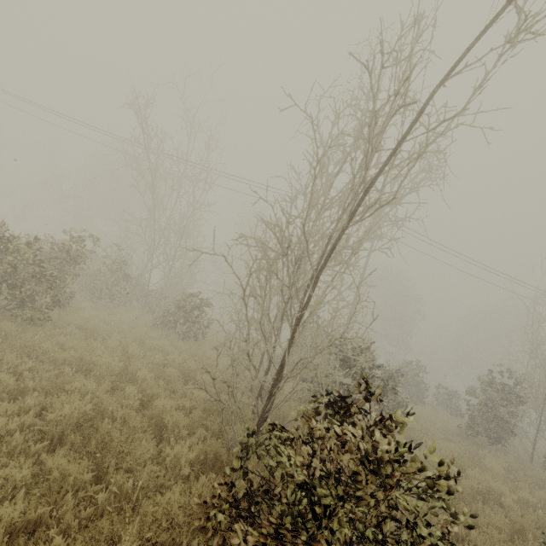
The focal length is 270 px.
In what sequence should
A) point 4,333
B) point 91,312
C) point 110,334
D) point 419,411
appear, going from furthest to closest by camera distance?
point 419,411, point 91,312, point 110,334, point 4,333

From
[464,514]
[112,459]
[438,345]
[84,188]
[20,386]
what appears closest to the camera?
[464,514]

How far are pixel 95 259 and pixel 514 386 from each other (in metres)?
27.4

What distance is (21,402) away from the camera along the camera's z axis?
4758 mm

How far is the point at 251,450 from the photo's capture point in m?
3.39

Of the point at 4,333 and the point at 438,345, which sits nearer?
the point at 4,333

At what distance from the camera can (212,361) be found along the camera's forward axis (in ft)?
37.2

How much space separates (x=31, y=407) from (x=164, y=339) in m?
7.54

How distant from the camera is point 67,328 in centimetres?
911

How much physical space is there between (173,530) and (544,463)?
1837 centimetres

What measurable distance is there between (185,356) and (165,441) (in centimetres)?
514

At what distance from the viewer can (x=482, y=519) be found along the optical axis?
6406 millimetres

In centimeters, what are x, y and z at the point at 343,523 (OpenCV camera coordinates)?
(60, 214, 234)

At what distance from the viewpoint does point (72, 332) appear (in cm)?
898

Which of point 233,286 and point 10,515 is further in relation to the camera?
point 233,286

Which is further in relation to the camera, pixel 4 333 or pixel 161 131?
pixel 161 131

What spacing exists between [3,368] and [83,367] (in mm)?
1619

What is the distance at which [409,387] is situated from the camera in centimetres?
2111

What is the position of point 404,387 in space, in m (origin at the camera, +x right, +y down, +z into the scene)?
(10.31, 8.97, 21.34)
